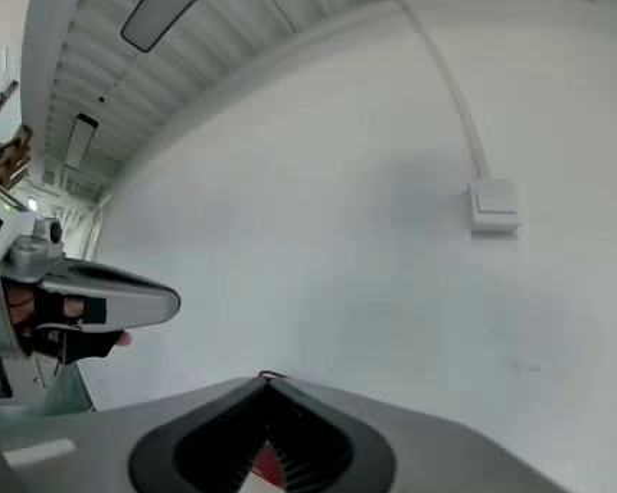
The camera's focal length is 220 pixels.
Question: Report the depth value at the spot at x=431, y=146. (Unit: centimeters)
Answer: 44.5

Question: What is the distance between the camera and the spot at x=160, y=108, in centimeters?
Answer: 147.6

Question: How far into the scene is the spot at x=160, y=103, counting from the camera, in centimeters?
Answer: 141.6

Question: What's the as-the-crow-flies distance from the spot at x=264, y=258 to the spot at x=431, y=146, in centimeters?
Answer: 47.3

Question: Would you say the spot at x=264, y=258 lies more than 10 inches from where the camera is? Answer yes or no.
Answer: yes

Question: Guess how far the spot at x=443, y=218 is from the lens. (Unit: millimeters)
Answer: 394

